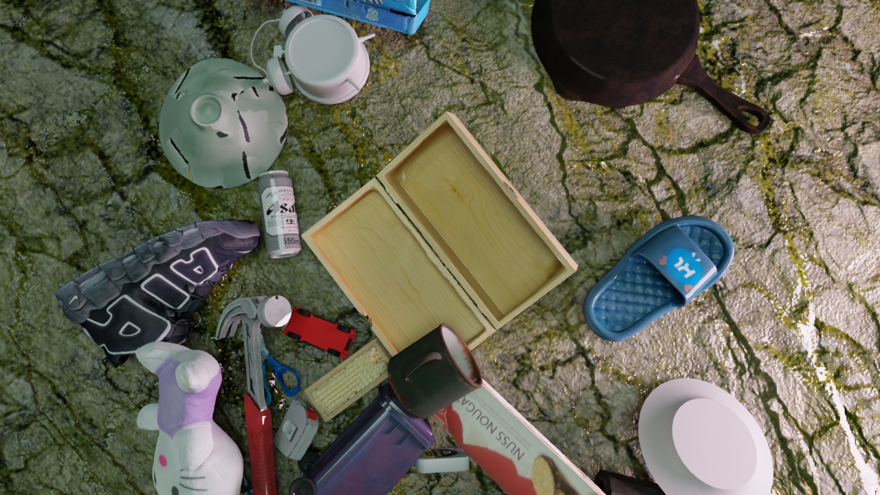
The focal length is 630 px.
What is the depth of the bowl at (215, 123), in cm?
80.6
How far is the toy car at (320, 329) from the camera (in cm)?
79.8
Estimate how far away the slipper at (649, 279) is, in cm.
79.5
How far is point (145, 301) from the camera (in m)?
0.722
